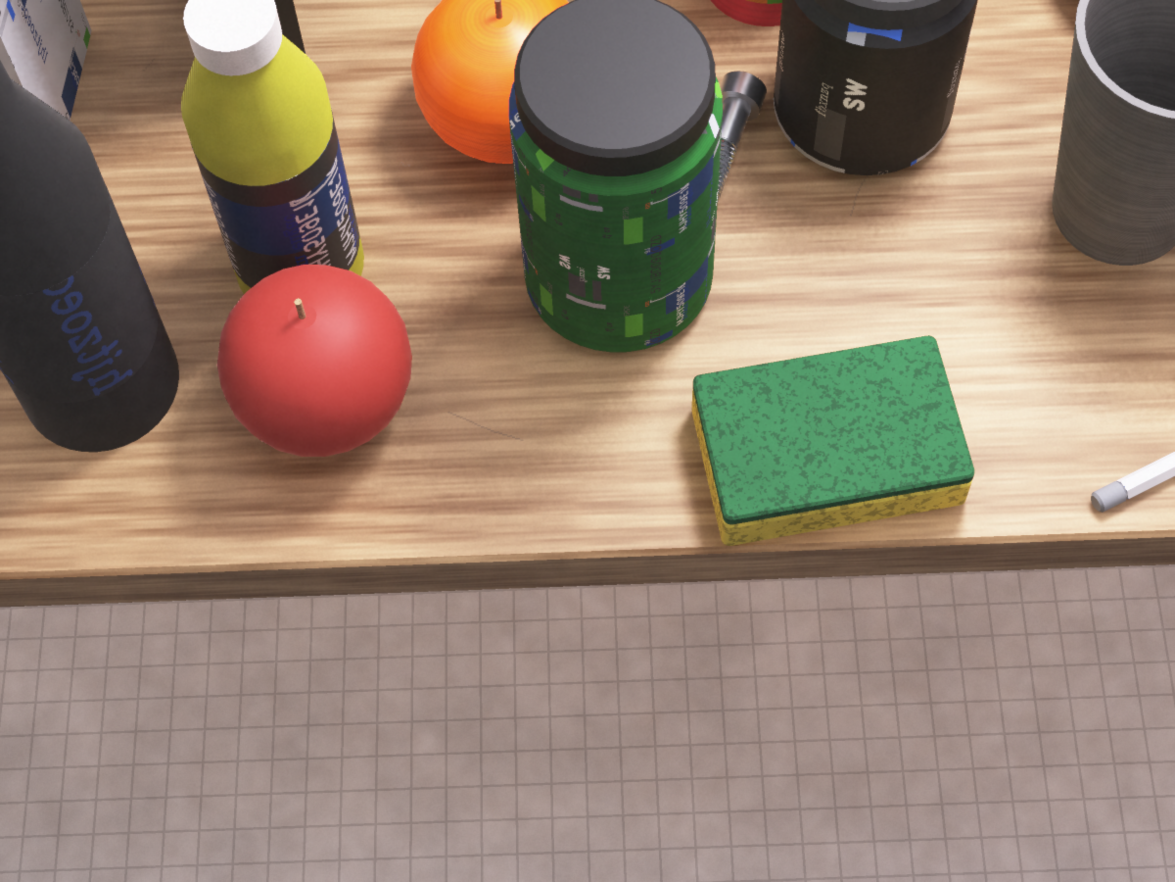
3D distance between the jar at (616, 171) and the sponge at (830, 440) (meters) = 0.134
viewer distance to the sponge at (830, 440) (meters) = 0.749
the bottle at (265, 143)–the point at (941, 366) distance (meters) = 0.255
